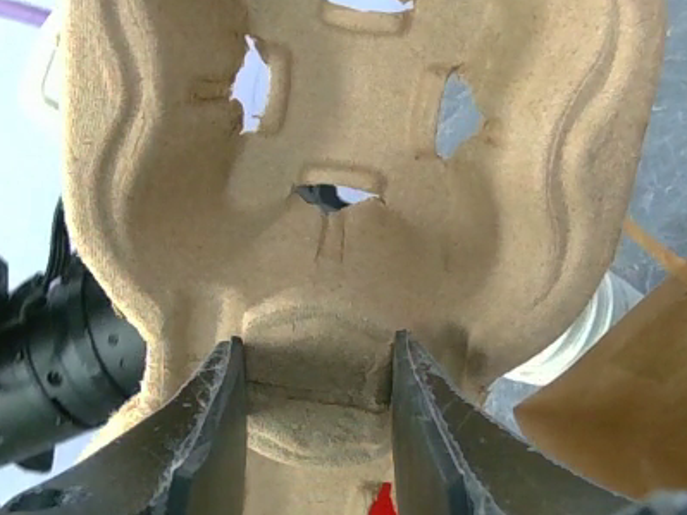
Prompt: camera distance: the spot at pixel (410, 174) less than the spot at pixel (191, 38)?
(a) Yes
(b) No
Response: b

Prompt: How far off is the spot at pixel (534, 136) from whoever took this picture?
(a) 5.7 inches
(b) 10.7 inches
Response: a

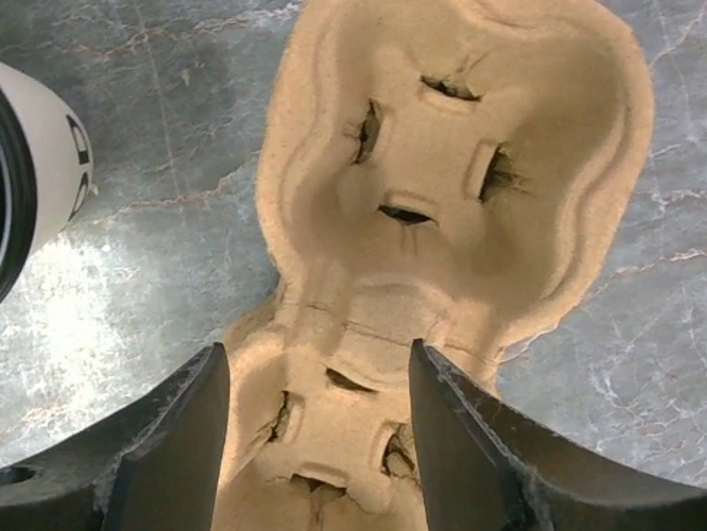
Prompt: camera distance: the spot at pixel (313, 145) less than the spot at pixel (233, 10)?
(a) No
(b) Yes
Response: b

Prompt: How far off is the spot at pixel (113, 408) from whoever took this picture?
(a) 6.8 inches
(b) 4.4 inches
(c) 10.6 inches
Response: c

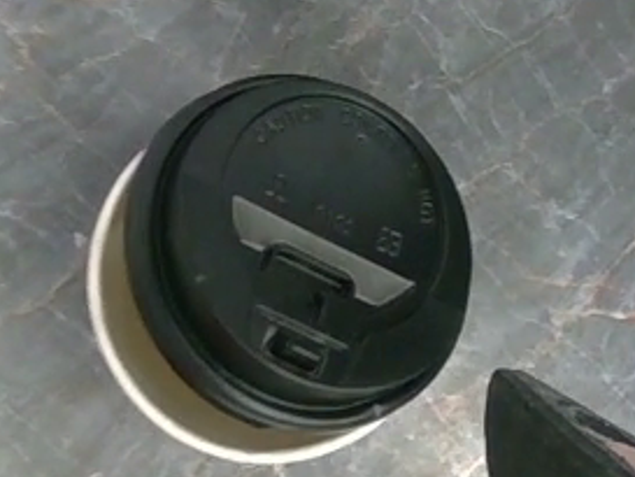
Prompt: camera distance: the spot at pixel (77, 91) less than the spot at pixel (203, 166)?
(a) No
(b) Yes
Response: a

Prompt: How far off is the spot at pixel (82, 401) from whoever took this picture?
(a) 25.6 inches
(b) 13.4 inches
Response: b

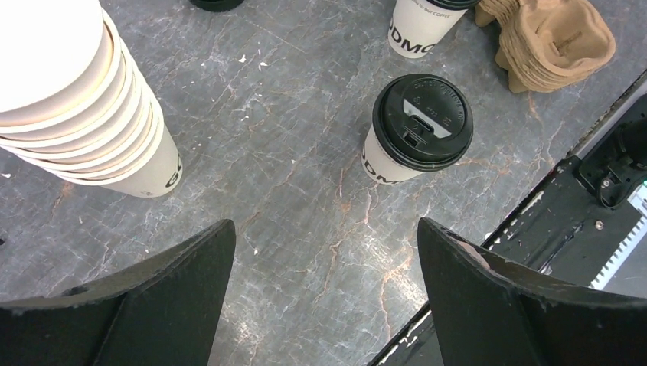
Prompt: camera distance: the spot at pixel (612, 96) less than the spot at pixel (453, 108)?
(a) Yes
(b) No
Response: b

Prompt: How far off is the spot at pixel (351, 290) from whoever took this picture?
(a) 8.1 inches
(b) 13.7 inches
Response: b

